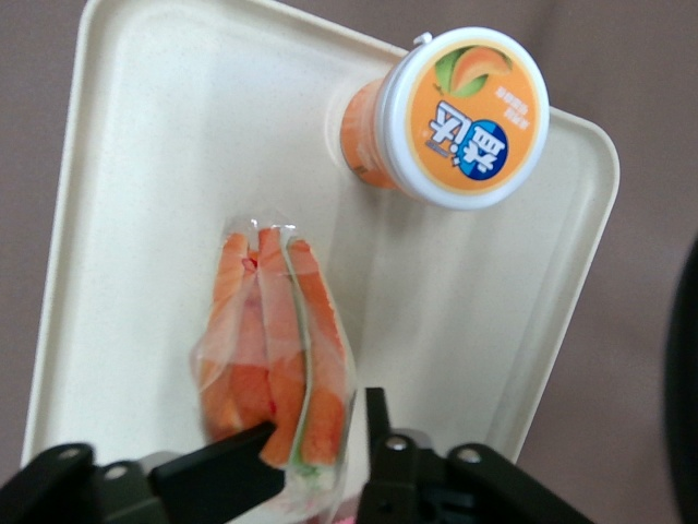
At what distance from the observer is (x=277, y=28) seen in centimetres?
18.2

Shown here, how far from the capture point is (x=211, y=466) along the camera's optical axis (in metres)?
0.102

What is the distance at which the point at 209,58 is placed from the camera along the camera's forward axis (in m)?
0.179

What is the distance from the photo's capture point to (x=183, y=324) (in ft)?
0.667

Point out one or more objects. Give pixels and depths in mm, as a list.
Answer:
- tray [164,131]: 182 mm
- orange-lidded cup [457,115]: 125 mm
- sandwich [274,350]: 133 mm

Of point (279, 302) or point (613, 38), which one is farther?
point (613, 38)

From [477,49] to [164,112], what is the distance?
131 mm

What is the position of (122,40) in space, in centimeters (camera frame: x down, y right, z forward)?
(-9.1, -9.5, 17.0)

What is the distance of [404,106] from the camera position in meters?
0.122

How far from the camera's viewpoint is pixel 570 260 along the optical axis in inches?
9.67

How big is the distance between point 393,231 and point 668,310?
205 mm

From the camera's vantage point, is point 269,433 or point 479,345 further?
point 479,345

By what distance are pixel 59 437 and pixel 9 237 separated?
9.8 cm

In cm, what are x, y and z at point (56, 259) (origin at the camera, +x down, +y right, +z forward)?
(-0.1, -12.8, 17.9)

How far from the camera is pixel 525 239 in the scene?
0.238 metres

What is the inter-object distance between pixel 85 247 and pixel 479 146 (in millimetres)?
170

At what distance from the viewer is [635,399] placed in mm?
291

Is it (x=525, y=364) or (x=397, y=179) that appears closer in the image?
(x=397, y=179)
